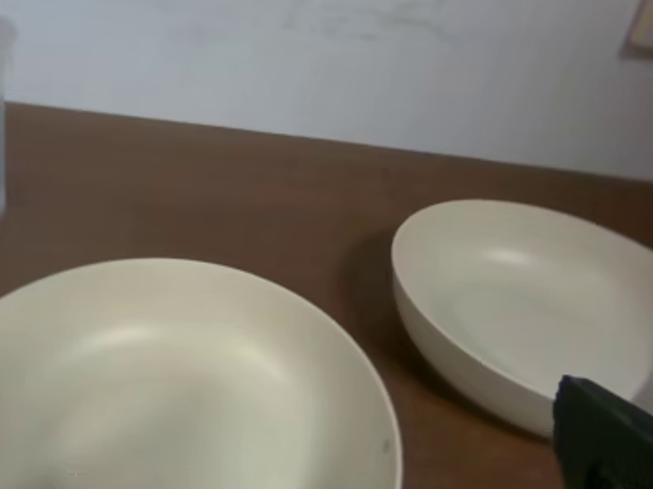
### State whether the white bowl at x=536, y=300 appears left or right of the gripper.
right

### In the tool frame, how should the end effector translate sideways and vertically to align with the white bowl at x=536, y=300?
0.204 m right, then 0.164 m down

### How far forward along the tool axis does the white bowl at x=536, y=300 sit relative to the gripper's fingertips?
0.276 m

